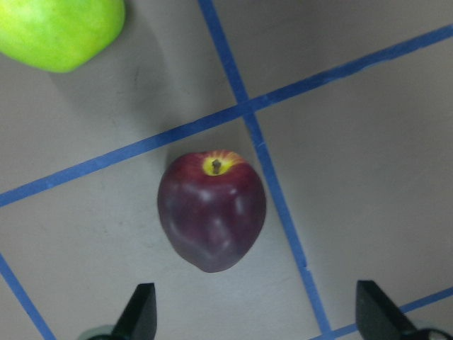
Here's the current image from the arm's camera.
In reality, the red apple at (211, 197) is 2.9 inches wide.
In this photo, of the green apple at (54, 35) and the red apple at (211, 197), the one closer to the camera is the green apple.
